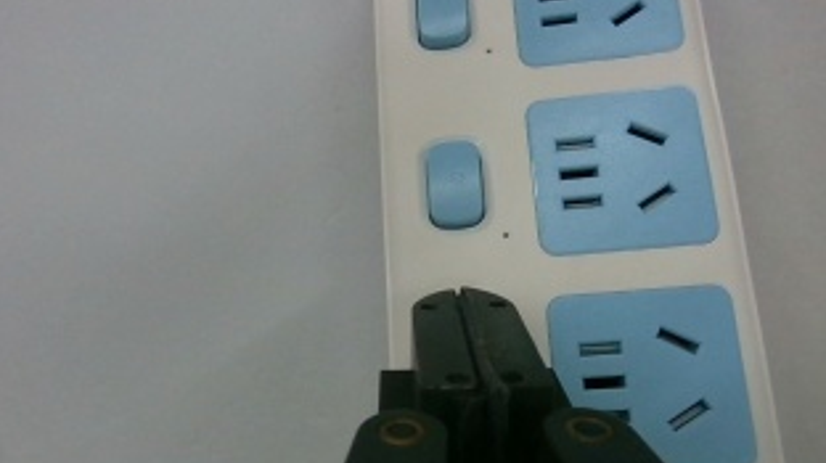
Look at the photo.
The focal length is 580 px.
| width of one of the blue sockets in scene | 3 cm |
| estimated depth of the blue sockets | 12 cm |
